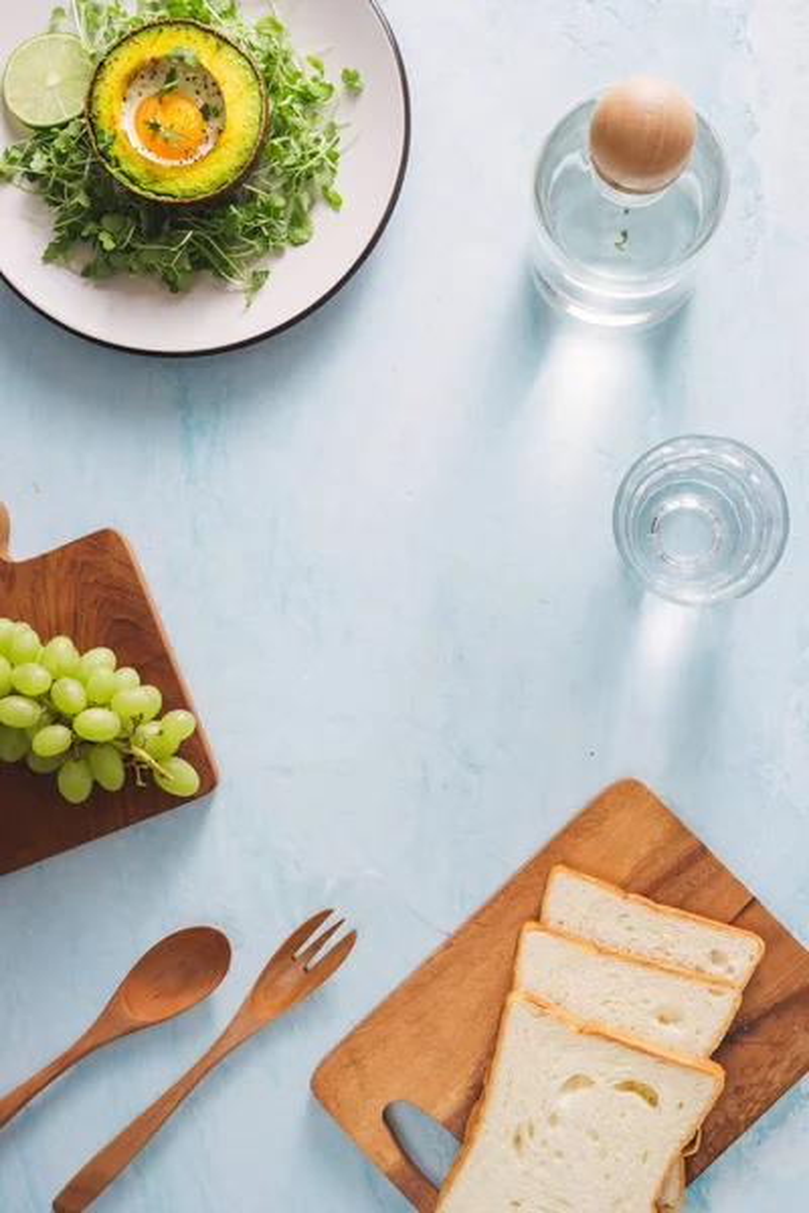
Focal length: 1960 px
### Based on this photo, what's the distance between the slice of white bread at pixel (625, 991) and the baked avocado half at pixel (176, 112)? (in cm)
47.3 centimeters

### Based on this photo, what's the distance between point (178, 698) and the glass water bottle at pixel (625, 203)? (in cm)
32.2 centimeters

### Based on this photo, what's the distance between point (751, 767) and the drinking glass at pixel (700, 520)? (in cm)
12.5 centimeters

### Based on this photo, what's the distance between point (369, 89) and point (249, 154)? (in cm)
7.3 centimeters

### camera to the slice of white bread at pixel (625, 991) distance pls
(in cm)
95.3 centimeters

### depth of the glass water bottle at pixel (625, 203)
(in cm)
93.0 centimeters

